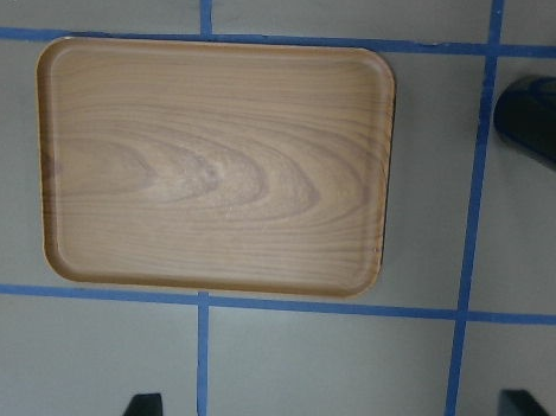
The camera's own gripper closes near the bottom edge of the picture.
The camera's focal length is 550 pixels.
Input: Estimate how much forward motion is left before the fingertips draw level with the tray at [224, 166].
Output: 33.9 centimeters
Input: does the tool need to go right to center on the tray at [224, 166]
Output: no
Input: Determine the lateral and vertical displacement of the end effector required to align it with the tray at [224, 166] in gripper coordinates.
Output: left 6.6 centimeters, then up 6.0 centimeters
